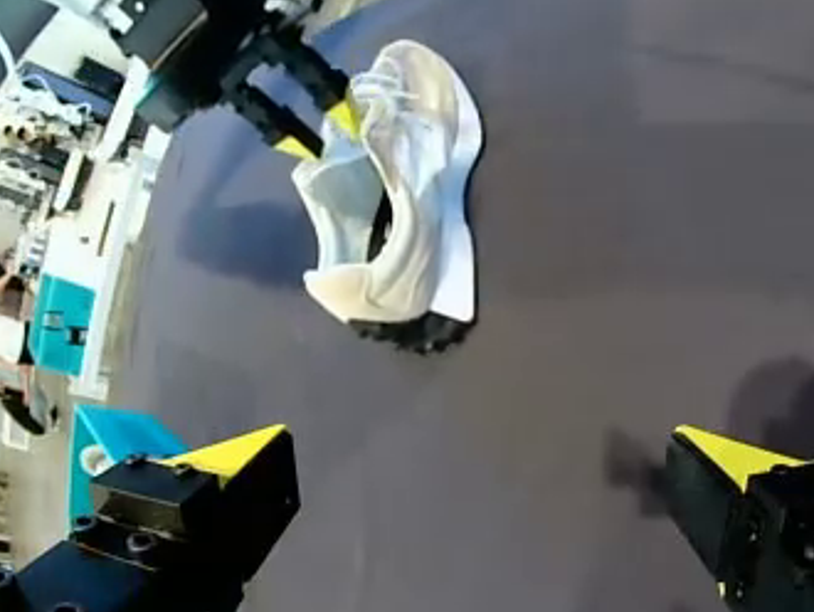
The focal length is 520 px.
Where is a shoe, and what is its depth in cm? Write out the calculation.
Pixel: (420, 146)
Edges: (297, 182), (464, 182)
Size in pixels = 464 − 297 = 167 px
Actual size ≈ 13.4 cm
Depth = focal length × actual size / size in pixels = 520 × 13.4 / 167 = 41.7 cm
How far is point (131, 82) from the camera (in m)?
3.207
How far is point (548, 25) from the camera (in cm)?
44.9
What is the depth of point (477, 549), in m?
0.329
